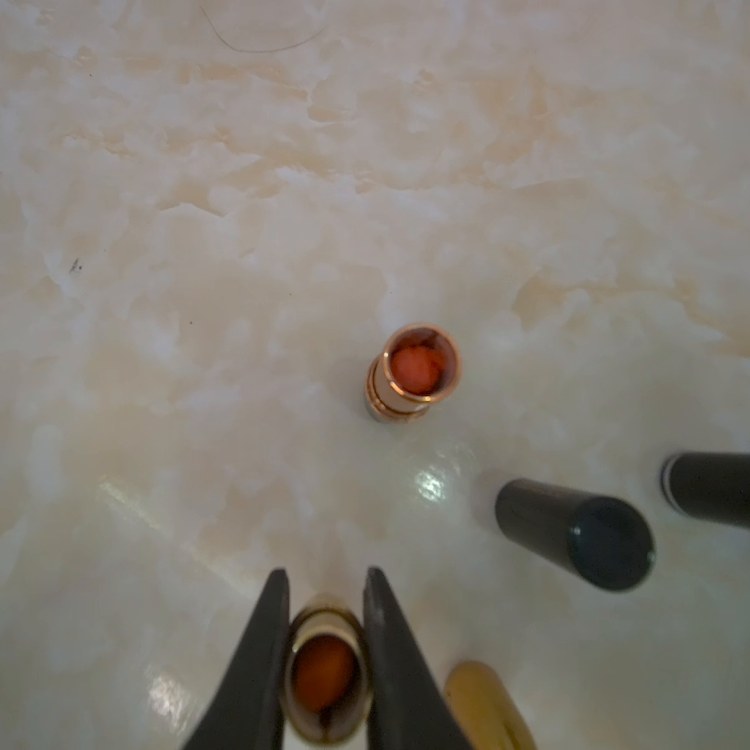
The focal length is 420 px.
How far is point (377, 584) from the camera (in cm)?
9.0
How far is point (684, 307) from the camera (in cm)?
15.1
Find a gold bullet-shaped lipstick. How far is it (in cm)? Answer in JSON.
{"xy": [415, 368], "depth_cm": 9.0}
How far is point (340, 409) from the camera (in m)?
0.148
